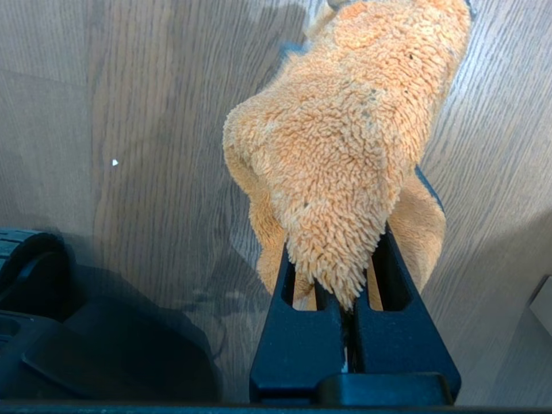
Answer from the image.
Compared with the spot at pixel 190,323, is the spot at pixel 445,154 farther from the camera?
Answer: Nope
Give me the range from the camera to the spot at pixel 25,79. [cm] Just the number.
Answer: 43.1
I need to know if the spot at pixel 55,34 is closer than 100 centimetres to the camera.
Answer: Yep
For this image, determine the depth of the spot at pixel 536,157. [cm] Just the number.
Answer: 40.1
